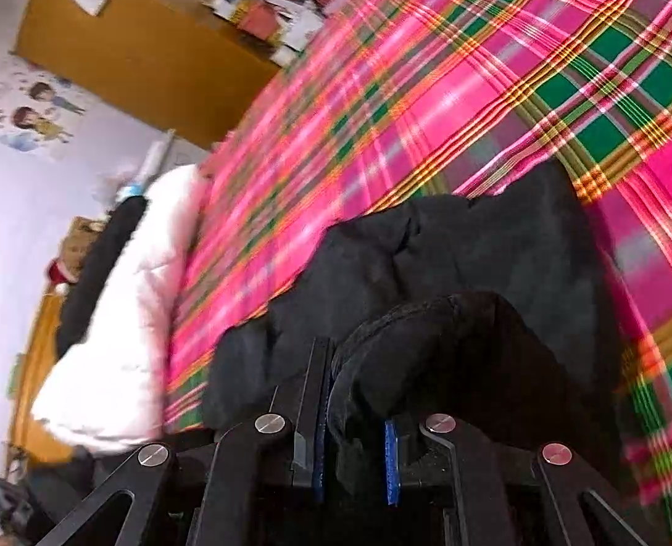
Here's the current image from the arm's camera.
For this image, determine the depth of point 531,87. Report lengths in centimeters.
The depth is 30.6 cm.
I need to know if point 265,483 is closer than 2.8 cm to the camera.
No.
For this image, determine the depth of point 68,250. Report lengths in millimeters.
About 1280 mm.
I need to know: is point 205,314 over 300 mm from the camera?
Yes.
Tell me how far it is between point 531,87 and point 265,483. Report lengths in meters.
About 0.388 m, straight-line.
